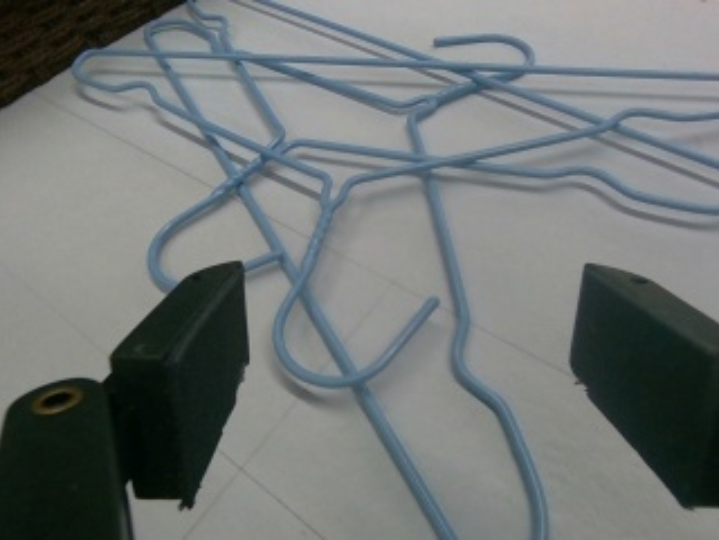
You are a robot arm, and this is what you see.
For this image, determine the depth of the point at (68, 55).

330 mm

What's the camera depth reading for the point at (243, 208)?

240 mm

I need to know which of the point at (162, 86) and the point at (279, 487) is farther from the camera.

The point at (162, 86)

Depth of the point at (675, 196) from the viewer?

218 mm

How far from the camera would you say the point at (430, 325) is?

191 mm

